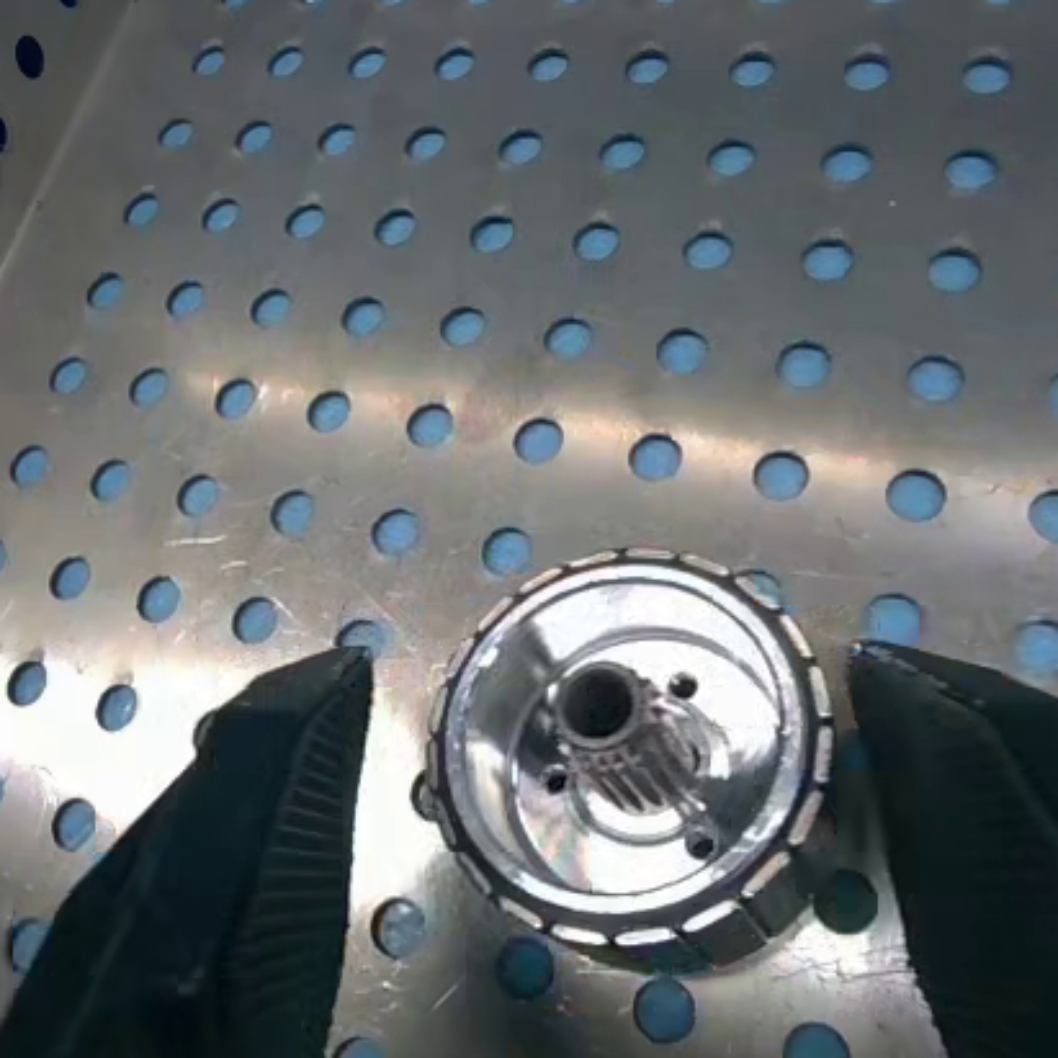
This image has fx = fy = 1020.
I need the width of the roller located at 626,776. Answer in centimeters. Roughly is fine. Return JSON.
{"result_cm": 4}
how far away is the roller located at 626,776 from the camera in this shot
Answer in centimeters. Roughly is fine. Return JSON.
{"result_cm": 10}
